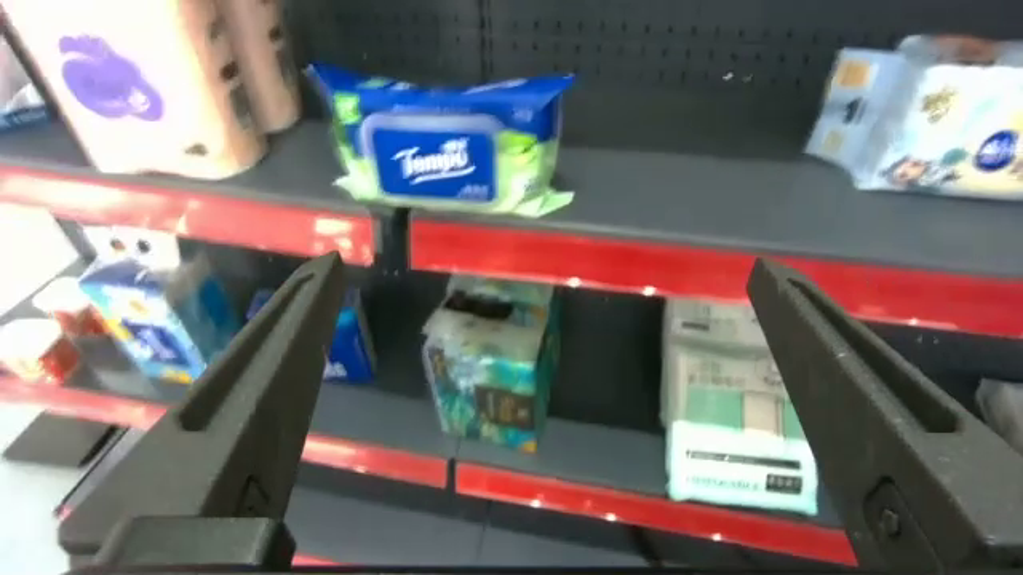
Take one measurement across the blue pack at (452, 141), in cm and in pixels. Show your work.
Actual size ≈ 17.3 cm
Opposite edges: (335, 136), (557, 146)
Size in the image = sqrt((557 - 335)^2 + (146 - 136)^2) = 222 px
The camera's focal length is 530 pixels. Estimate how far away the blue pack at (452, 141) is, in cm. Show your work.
Distance = focal length * actual size / size in the image = 530 * 17.3 / 222 = 41.3 cm
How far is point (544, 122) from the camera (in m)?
0.37
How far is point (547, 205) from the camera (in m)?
0.43
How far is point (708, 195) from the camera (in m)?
0.44
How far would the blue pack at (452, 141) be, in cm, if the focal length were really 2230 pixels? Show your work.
Distance = focal length * actual size / size in the image = 2230 * 17.3 / 222 = 173.8 cm
